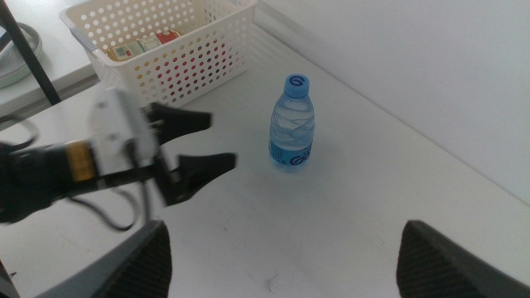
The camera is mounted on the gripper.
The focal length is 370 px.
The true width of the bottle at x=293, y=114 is 6.0 cm.
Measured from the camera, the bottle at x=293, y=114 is 49.3 cm away.
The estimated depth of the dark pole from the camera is 54.1 cm.
